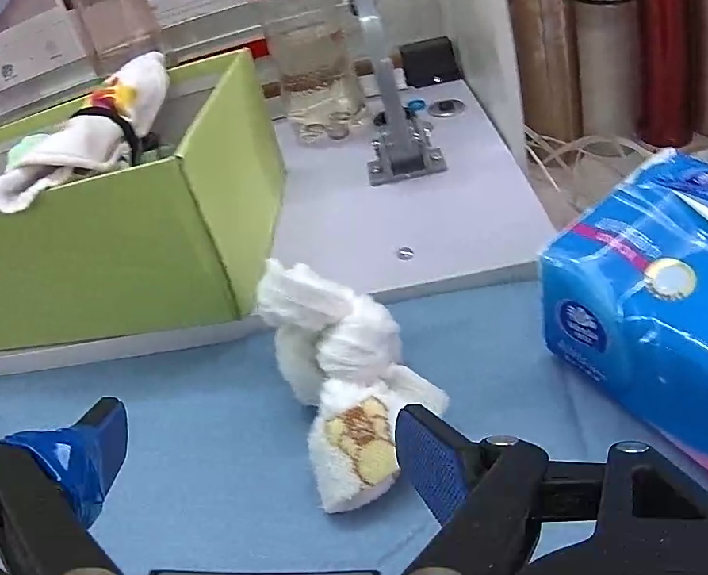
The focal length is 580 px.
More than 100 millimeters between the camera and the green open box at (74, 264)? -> Yes.
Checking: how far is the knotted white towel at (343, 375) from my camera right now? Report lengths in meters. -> Approximately 0.21 meters.
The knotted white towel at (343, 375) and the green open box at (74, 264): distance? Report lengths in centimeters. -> I'd say 14 centimeters.
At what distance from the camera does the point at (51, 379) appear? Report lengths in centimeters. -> Maybe 29 centimeters.
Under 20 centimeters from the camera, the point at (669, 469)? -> Yes.
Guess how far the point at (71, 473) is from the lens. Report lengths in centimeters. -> It's 9 centimeters away.
